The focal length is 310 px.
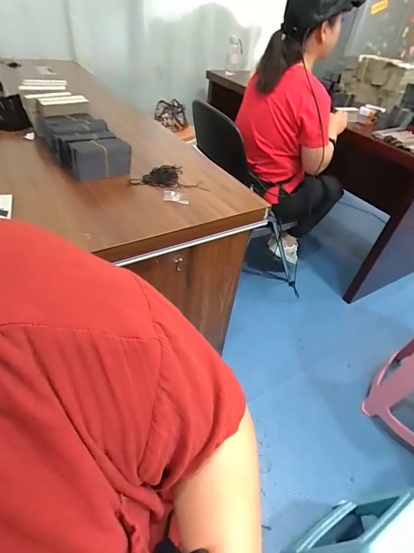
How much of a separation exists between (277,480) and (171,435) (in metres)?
1.066

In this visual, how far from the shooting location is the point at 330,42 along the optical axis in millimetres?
1040

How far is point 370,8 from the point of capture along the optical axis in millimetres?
2059

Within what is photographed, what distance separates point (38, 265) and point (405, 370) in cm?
127.8

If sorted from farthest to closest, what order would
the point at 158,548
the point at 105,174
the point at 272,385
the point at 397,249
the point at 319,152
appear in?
the point at 397,249, the point at 272,385, the point at 319,152, the point at 105,174, the point at 158,548

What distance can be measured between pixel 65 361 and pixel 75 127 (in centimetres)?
89.0

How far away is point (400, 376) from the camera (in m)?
1.148

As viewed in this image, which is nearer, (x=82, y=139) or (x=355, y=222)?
(x=82, y=139)

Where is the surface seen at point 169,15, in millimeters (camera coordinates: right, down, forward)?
(-245, -1722, 2043)

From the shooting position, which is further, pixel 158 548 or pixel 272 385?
pixel 272 385

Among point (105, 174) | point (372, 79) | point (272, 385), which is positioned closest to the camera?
point (105, 174)

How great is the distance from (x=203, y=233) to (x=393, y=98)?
64.54 inches

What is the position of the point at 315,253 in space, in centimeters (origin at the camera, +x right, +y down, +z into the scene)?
(69.1, -14.4, 197.1)

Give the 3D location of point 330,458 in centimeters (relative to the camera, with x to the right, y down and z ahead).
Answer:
(45.2, 66.6, 113.0)

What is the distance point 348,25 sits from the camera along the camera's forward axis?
7.096 ft

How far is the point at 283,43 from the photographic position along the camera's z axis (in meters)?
1.028

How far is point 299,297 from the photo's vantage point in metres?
1.719

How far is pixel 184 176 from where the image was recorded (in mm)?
868

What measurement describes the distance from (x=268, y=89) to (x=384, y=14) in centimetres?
166.8

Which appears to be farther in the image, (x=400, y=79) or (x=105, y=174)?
(x=400, y=79)

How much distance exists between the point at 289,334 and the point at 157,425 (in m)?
1.392

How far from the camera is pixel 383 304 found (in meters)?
1.802

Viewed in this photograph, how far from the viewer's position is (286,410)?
1.232 metres
